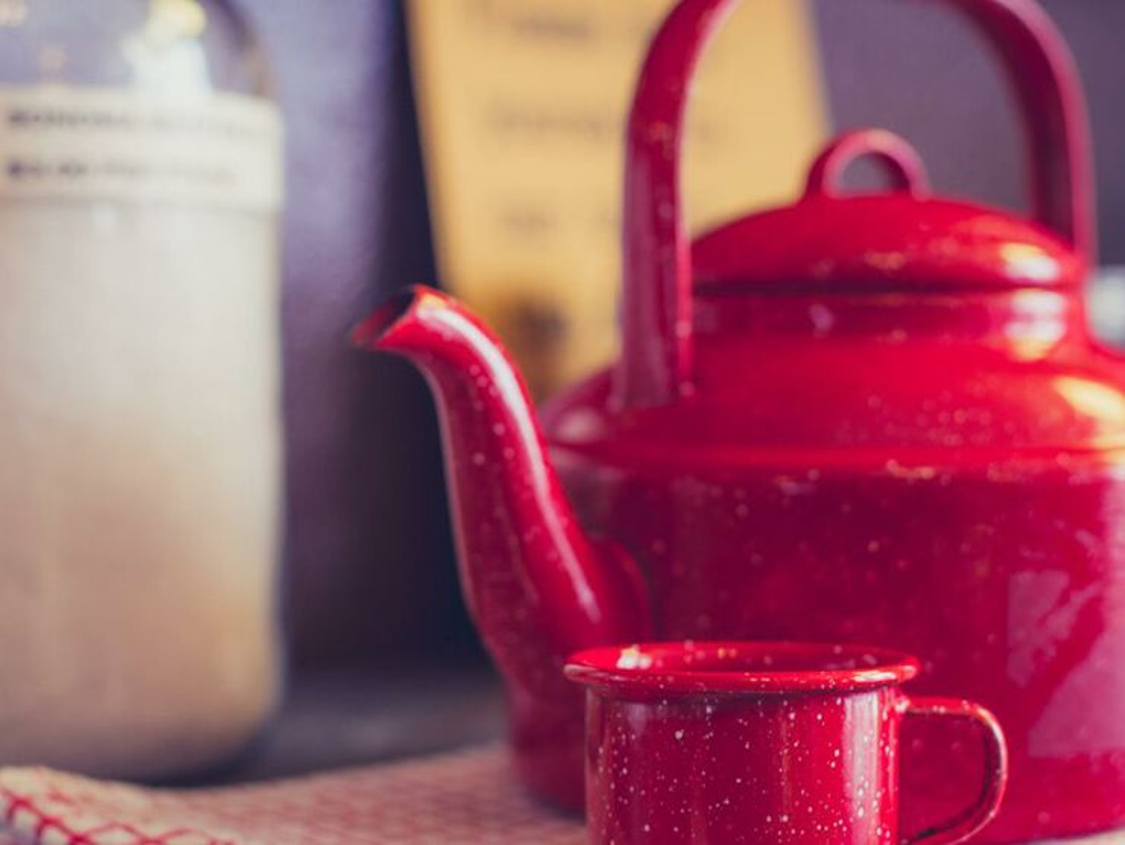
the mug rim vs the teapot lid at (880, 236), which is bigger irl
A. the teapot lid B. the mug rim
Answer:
A
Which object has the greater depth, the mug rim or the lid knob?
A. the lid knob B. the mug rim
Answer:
A
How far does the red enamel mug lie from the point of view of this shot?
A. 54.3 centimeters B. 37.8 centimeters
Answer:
A
